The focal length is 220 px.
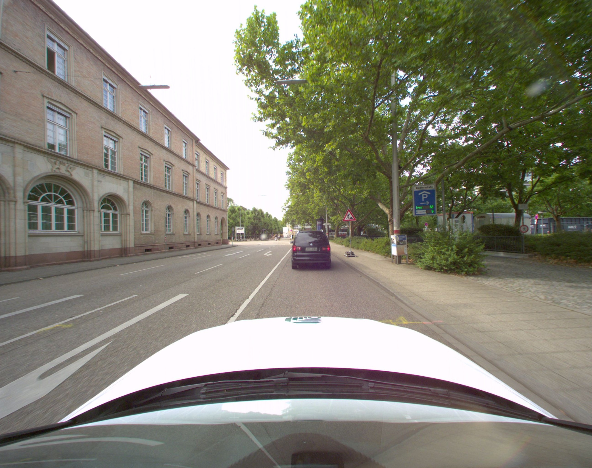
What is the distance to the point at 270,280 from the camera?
7363mm

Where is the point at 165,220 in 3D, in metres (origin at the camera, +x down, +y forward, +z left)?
(-1.07, 20.18, 12.29)

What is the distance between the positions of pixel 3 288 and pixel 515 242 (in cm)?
2329

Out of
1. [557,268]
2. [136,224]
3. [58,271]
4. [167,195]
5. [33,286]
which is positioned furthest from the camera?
[167,195]

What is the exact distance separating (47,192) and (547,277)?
2173cm

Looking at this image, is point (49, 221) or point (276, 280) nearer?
point (276, 280)

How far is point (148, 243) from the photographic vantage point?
1882cm

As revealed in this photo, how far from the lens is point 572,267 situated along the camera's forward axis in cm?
830

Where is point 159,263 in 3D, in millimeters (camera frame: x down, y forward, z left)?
(1728, 12755, 8094)

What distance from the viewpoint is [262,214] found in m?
71.6

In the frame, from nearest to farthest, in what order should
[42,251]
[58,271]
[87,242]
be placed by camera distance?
[58,271]
[42,251]
[87,242]

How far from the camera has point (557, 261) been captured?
9.27 metres

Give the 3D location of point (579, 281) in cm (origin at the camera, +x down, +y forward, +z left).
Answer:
(130, 600, -757)

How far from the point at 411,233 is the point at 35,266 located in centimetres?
2948

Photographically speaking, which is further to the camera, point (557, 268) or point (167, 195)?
point (167, 195)

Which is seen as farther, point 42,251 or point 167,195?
point 167,195

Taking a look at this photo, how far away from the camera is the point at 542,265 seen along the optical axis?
893cm

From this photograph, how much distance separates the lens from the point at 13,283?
26.0 feet

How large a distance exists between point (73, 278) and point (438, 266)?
1346 cm

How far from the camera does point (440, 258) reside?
757 centimetres

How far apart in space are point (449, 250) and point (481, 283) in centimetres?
192

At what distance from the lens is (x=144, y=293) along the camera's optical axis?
5.81 metres

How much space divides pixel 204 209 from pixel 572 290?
32.3 metres
